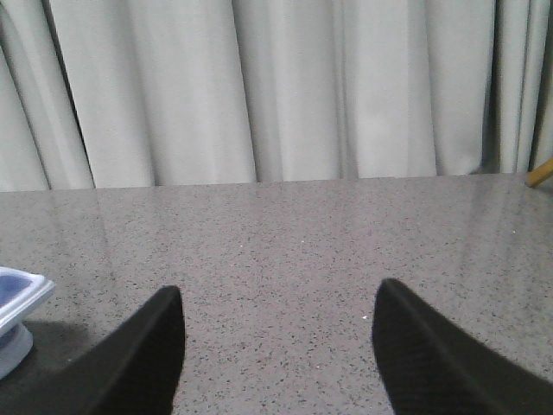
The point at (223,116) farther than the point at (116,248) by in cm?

Approx. 14.0 centimeters.

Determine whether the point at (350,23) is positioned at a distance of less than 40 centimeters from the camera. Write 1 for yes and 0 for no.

0

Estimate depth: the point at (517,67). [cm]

Approx. 64.8 centimeters.

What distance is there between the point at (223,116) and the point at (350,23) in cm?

Approx. 23.1 centimeters.

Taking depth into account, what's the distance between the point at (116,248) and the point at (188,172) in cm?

Approx. 22.8 centimeters.

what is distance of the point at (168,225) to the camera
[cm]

Approx. 56.4 centimeters.

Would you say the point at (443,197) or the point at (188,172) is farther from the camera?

The point at (188,172).

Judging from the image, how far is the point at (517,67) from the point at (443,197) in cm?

Approx. 23.7 centimeters.

